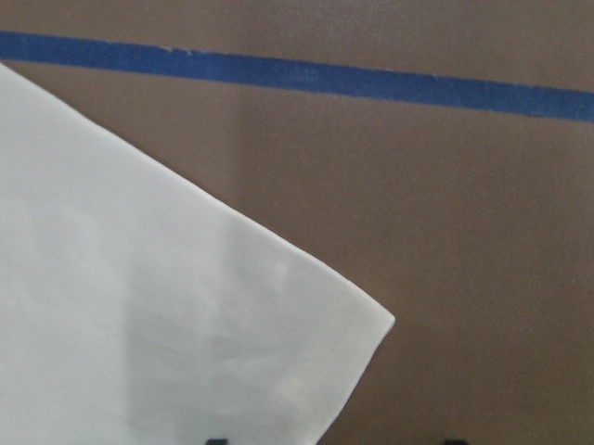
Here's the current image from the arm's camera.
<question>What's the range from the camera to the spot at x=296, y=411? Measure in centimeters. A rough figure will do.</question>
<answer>15 centimeters</answer>
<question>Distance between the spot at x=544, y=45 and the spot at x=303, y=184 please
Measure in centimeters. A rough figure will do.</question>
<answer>10 centimeters</answer>
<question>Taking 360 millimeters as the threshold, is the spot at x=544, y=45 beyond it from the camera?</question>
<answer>No</answer>
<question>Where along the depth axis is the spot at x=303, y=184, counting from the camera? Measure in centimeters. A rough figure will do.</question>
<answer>15 centimeters</answer>
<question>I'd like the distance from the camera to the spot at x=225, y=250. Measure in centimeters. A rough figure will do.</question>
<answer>15 centimeters</answer>
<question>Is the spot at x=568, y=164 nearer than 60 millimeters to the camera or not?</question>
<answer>No</answer>
